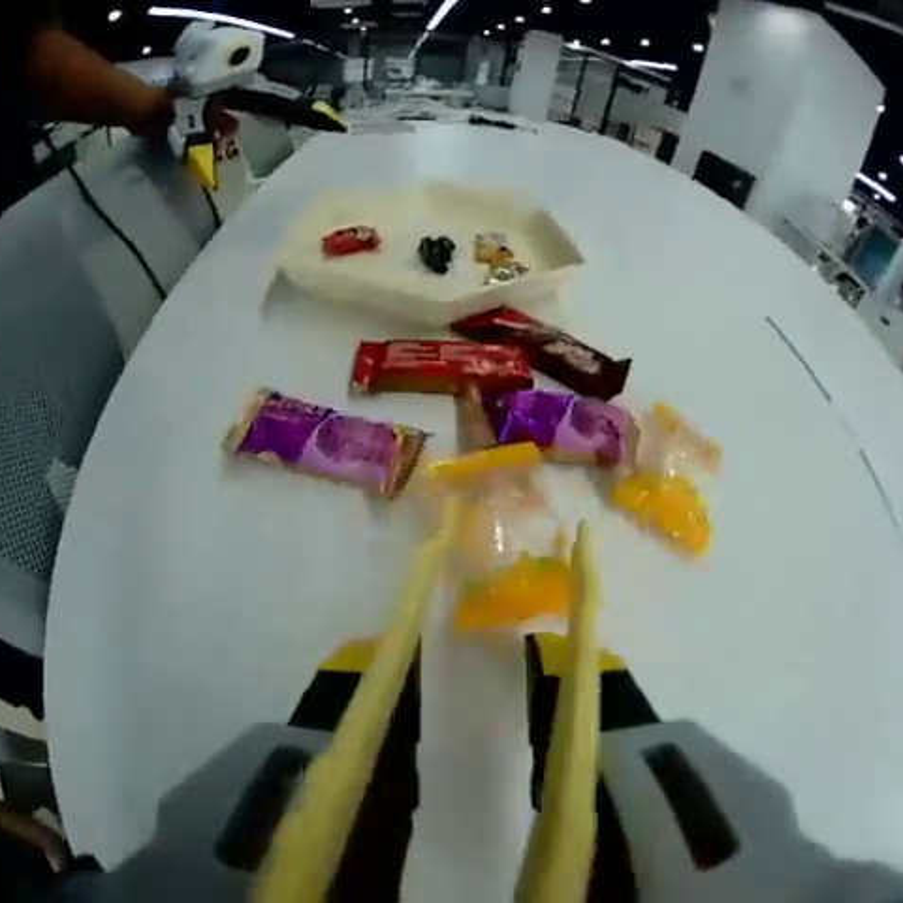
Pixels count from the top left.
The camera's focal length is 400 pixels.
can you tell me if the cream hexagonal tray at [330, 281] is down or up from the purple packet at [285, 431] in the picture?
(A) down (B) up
(B) up
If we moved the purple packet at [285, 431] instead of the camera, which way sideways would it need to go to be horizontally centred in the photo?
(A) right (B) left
(A) right
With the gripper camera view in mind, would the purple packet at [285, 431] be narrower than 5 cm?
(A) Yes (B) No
(A) Yes
